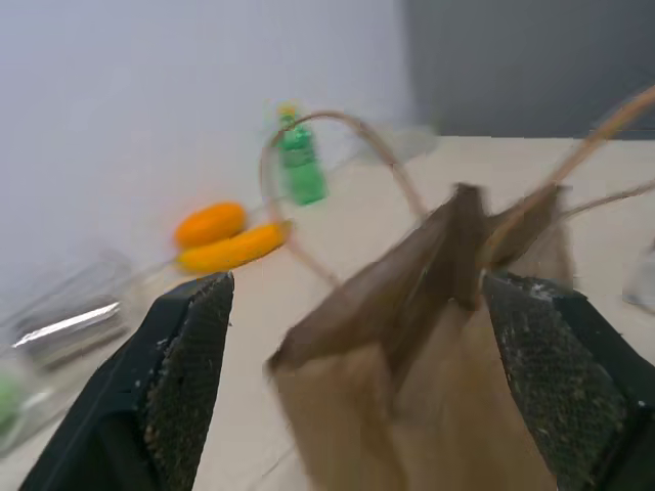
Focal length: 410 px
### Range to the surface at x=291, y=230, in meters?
0.603 m or so.

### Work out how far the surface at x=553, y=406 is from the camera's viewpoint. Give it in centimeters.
7.4 cm from the camera.

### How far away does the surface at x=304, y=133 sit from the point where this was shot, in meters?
Around 0.646 m.

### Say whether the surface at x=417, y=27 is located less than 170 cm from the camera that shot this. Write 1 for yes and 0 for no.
1

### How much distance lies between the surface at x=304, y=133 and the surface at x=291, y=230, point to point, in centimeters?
My estimate is 16.4 cm.

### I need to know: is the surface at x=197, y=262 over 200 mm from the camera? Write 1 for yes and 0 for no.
1

